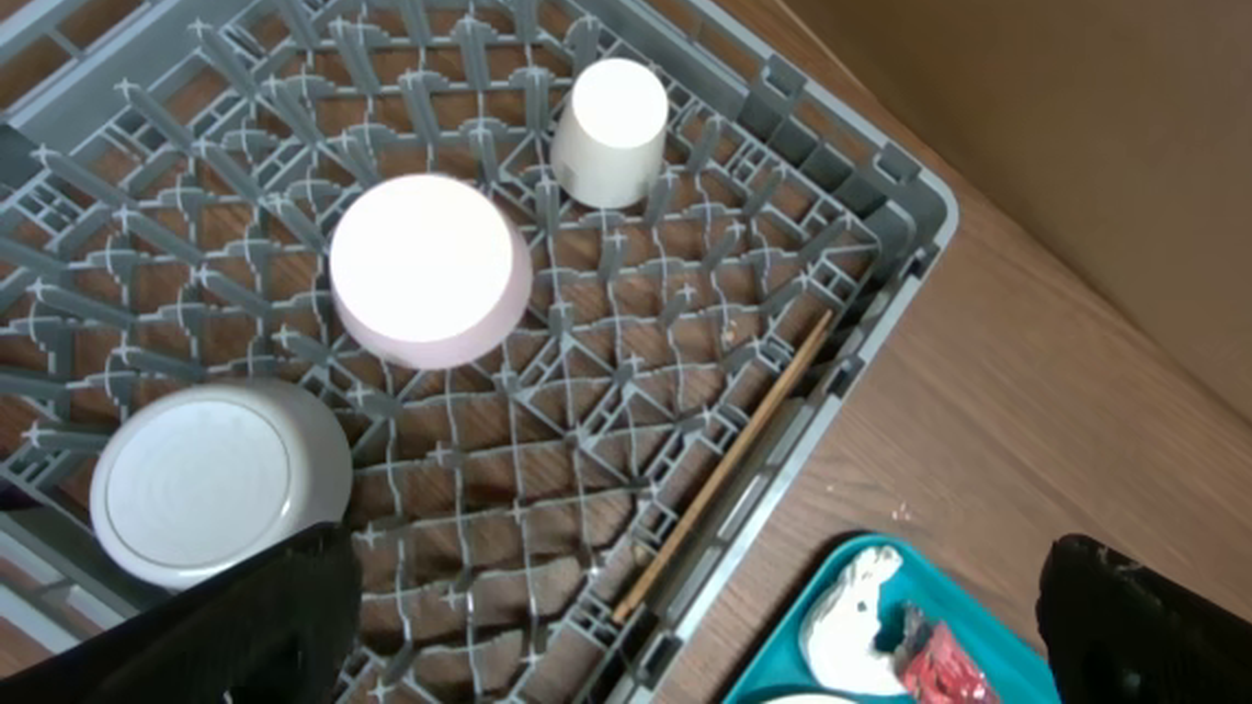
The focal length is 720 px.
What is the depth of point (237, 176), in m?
0.460
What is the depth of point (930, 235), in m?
0.473
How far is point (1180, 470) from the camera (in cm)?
58.1
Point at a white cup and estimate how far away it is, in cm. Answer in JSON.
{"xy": [610, 132], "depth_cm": 42.0}
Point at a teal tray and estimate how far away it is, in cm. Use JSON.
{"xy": [1020, 663], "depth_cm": 50.8}
